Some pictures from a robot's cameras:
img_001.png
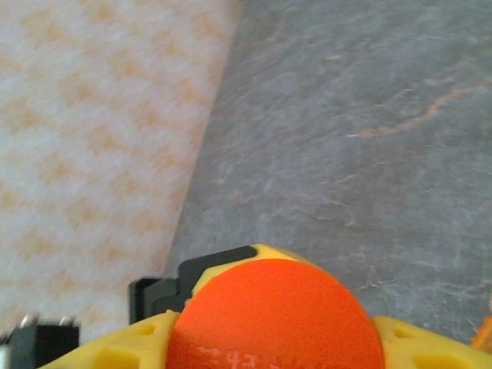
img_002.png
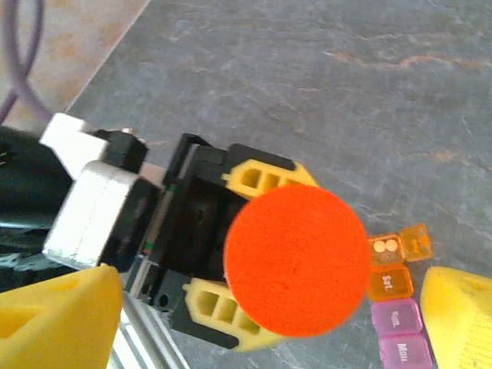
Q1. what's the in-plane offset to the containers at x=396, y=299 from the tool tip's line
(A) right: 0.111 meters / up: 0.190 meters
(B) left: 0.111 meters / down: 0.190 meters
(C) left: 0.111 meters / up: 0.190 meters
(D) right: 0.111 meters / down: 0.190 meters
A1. D

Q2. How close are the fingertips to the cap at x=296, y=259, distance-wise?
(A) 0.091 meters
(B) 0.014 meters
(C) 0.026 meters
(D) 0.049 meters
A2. C

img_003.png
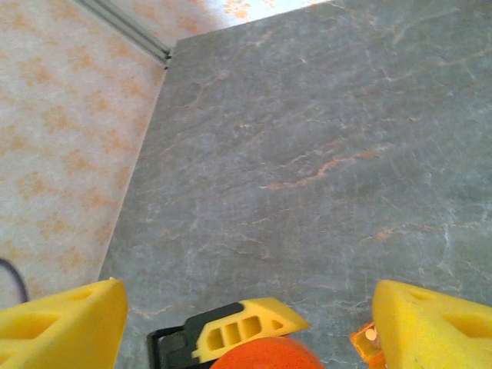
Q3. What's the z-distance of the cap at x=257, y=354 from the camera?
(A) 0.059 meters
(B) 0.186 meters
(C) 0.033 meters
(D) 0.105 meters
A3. D

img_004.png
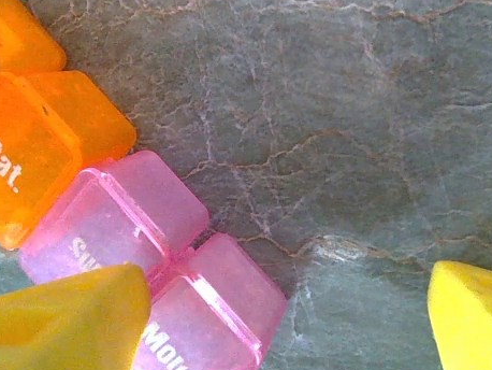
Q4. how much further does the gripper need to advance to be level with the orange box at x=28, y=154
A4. 0.014 meters.

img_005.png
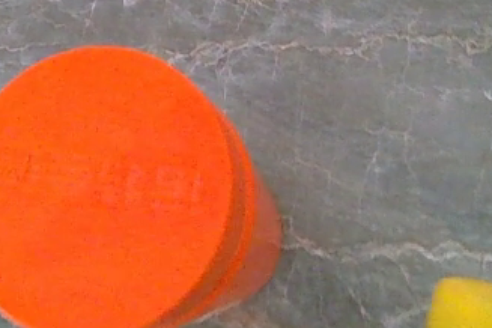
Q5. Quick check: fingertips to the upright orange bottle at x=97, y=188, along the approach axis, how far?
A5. 0.013 meters.

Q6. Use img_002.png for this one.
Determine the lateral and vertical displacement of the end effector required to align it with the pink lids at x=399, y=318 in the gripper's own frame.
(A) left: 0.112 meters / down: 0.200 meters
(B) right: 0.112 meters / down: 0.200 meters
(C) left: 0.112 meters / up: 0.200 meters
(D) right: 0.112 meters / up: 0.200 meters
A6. B

